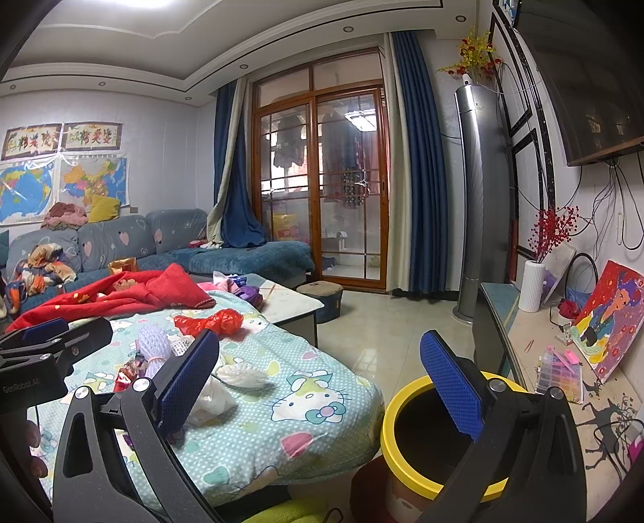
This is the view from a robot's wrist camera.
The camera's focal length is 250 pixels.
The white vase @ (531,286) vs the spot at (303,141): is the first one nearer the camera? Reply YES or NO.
YES

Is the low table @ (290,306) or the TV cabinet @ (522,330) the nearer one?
The TV cabinet

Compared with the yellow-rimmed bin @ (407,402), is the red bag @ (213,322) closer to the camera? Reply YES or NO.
NO

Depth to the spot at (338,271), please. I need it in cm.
274.9 centimetres

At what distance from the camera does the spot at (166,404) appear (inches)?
2.5 inches

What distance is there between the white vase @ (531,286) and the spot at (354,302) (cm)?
157.6 centimetres

